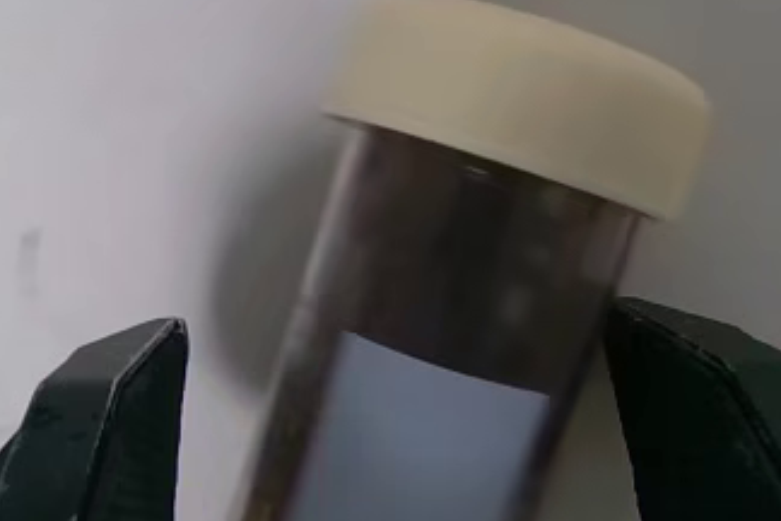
Query: what length is the cream cap
In centimetres, please. Tell me briefly.
Result: around 3.3 cm
Query: Give your best guess for how wide the cream cap is. In centimetres, please. Tell me briefly.
Result: About 1.3 cm across.
Query: depth from camera for the cream cap
In centimetres, please. Tell me briefly.
Result: I'd say 8.0 cm.
